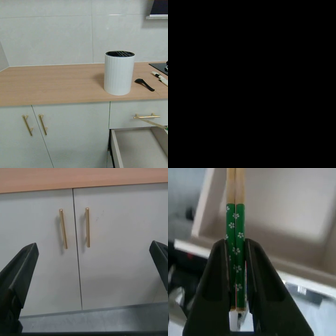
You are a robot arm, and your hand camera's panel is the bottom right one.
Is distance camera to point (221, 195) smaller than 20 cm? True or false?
false

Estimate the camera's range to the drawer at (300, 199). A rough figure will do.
~0.55 m

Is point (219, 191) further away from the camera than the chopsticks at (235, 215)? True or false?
true

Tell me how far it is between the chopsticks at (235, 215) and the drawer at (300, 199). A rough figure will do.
~0.45 m

